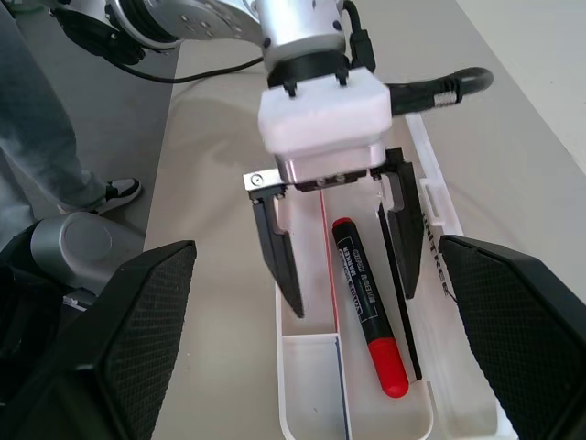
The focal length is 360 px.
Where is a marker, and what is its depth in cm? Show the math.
Position in the image: (364, 291)
Endpoints: (340, 219), (399, 397)
Size in pixels = sqrt((399 - 340)^2 + (397 - 219)^2) = 188 px
Physical size ≈ 12.9 cm
Depth = focal length * physical size / size in pixels = 360 * 12.9 / 188 = 24.7 cm
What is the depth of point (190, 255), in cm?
10.1
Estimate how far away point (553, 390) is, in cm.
6.0
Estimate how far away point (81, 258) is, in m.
0.411
